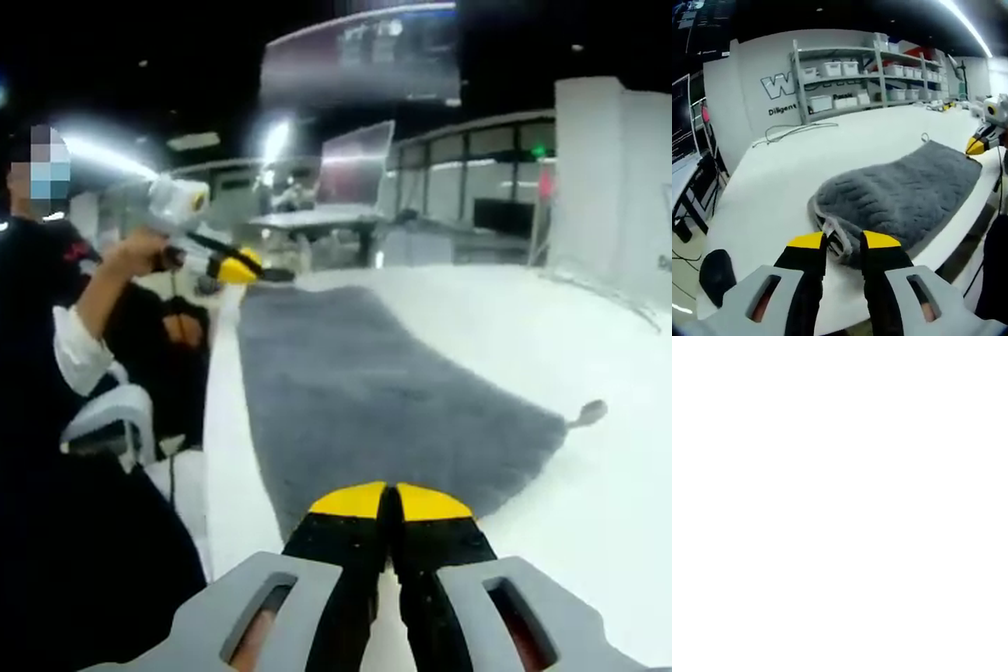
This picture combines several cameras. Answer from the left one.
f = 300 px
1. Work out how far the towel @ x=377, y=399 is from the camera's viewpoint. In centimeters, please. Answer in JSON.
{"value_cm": 19.3}
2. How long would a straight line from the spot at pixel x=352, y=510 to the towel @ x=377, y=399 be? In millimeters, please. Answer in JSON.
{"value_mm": 111}
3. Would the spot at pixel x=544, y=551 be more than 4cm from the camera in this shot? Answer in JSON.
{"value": true}
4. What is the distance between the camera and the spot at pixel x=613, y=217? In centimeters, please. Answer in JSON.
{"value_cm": 157.0}
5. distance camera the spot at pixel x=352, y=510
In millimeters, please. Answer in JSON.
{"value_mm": 86}
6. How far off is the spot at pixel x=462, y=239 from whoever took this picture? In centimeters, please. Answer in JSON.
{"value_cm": 216.7}
